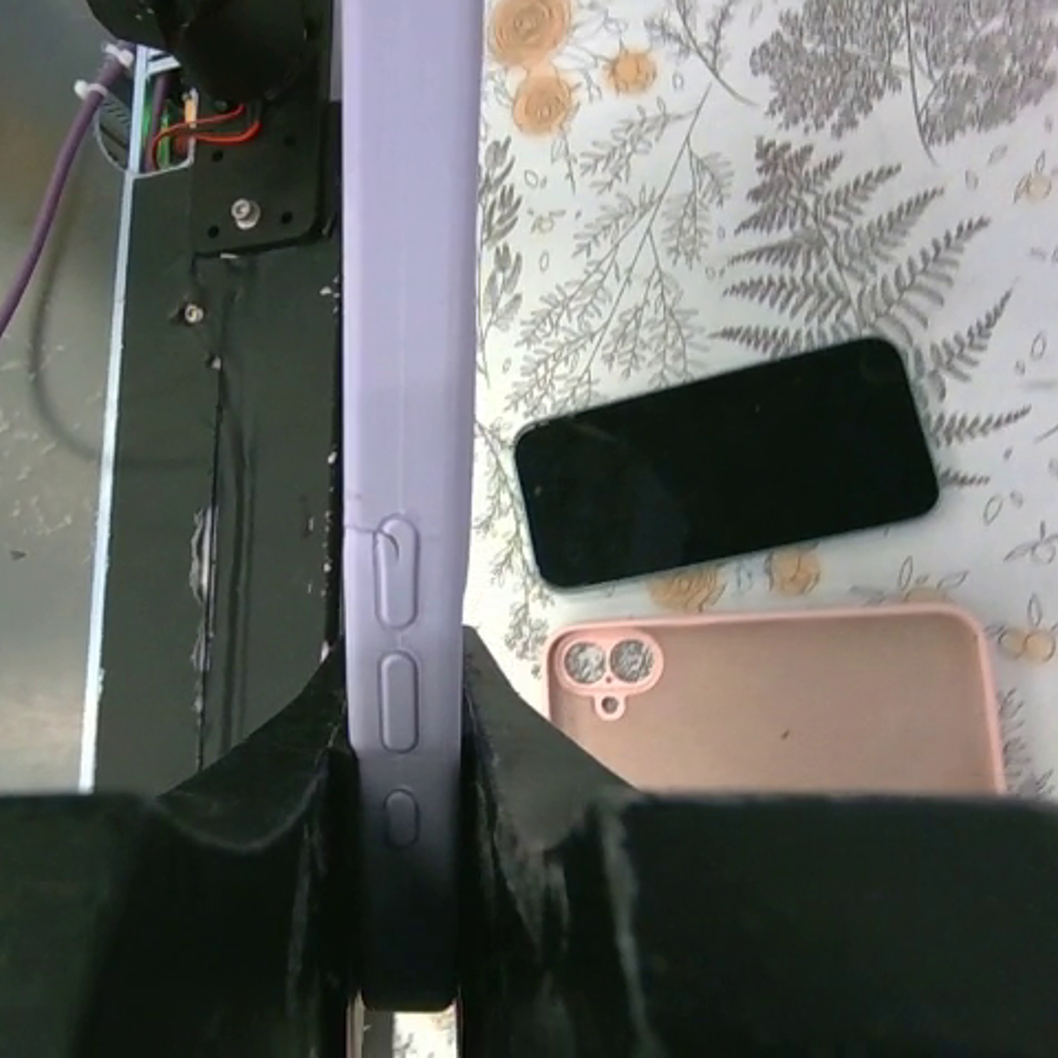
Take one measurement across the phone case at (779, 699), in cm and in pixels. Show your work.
True size ≈ 15.1 cm
Opposite edges: (549, 699), (992, 699)
Size in the image = 992 - 549 = 443 px
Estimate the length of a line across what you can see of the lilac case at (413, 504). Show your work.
True size ≈ 1.2 cm
Opposite edges: (344, 504), (470, 504)
Size in the image = 470 - 344 = 126 px
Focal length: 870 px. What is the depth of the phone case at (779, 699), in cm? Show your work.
Depth = focal length * true size / size in the image = 870 * 15.1 / 443 = 29.7 cm
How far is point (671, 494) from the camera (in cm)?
33.0
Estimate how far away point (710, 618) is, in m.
0.316
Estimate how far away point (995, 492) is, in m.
0.298
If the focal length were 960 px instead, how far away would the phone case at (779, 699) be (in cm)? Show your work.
Depth = focal length * true size / size in the image = 960 * 15.1 / 443 = 32.7 cm
